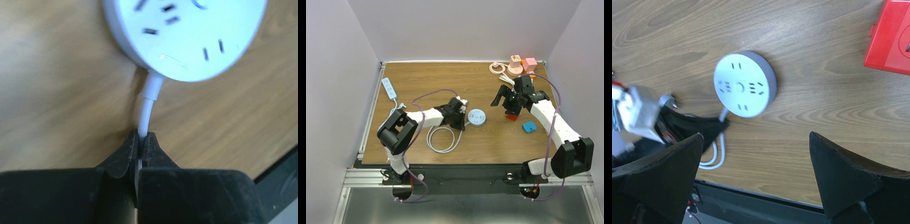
Query: Is the round white socket at 744,84 on the gripper's line, within 0.042 m?
[A] Yes [B] No
Result: B
Query: The round white socket at 744,84: still ahead of the fingertips after they advance 0.07 m in the direction they face?
[A] No [B] Yes
Result: B
Query: Left or right: where is the red block at 891,42 relative to the jaws?
[A] left [B] right
Result: B
Query: What's the approach-axis offset to the red block at 891,42 from the fingertips?
[A] 0.06 m [B] 0.09 m [C] 0.04 m [D] 0.03 m
Result: A
